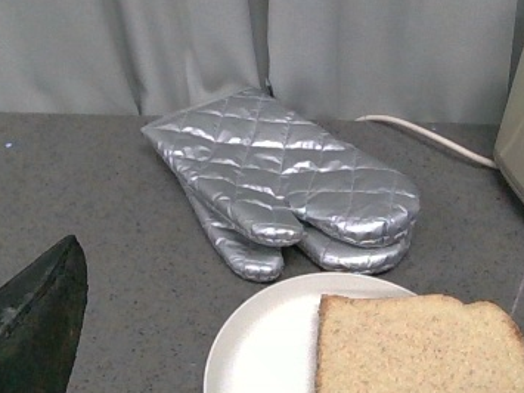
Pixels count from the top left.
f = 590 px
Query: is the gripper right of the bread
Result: no
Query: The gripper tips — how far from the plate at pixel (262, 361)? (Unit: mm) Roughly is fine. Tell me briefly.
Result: Straight-line range from the fingertips to the plate: 339 mm.
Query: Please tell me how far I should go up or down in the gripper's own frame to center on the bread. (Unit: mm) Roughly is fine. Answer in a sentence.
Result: The tool-frame vertical offset from the gripper line to the bread comes out to 258 mm down.
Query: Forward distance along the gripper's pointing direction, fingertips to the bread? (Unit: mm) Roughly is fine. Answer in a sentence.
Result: Moving straight along its axis, the tool tip reaches the level of the bread after 180 mm.
